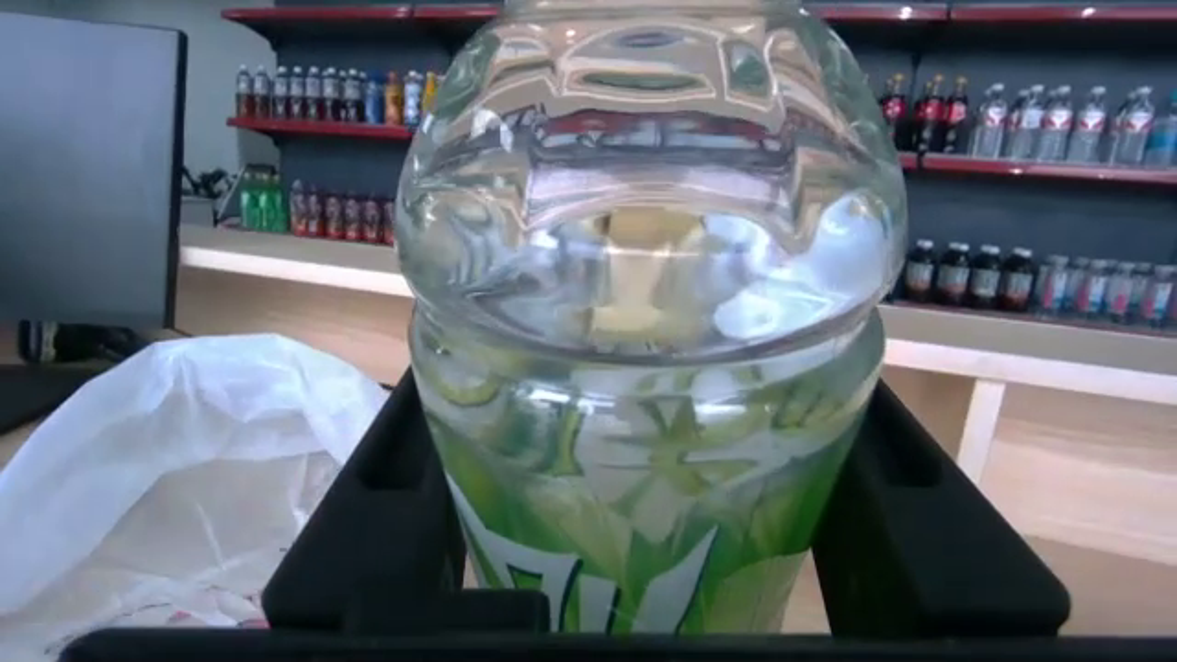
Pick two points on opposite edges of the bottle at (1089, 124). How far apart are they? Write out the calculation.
Real span ≈ 18.9 cm
Edges: (1081, 162), (1098, 87)
Span in the image = sqrt((1098 - 1081)^2 + (162 - 87)^2) = 77 px
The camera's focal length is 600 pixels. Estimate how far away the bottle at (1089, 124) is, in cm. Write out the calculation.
Depth = focal length * real span / span in the image = 600 * 18.9 / 77 = 147.3 cm
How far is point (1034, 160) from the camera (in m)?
1.506
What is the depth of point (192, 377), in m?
0.435
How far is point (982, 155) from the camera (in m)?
1.556
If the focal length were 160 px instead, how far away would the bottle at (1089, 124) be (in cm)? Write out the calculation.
Depth = focal length * real span / span in the image = 160 * 18.9 / 77 = 39.3 cm
